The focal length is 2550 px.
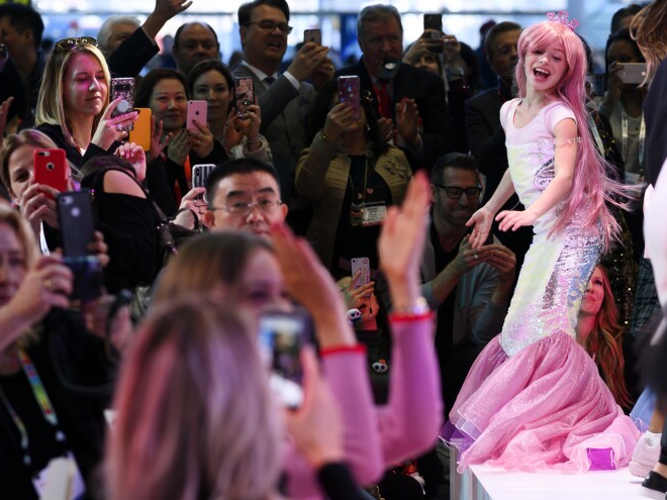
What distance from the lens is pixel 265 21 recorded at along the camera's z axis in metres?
11.6

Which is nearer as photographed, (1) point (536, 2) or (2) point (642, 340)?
(2) point (642, 340)

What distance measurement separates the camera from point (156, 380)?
323 cm

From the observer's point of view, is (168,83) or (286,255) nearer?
(286,255)

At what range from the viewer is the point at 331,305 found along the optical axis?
4.25 metres

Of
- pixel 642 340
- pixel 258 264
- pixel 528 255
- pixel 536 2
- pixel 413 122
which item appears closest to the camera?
pixel 258 264

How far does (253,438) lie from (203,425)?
0.08 metres

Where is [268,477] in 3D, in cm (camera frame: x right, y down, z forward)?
(-8, 29, 330)

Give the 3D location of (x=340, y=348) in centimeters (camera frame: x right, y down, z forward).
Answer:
(1, 16, 424)

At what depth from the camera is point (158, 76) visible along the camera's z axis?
10.2m

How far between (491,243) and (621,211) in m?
0.54

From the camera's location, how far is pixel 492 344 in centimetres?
931

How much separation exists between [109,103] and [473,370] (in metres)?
1.76

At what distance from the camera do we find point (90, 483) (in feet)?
15.2

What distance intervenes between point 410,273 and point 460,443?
16.3 feet

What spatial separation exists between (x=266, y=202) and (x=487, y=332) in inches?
133

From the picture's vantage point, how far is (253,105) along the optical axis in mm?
10350

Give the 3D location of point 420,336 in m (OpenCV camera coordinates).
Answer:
(0.15, 0.15, 4.32)

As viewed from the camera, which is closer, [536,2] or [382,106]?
[382,106]

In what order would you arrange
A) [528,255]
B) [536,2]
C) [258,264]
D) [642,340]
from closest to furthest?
[258,264] < [642,340] < [528,255] < [536,2]

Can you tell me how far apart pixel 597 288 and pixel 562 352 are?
65cm

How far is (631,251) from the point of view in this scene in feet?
33.8

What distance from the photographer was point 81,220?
209 inches
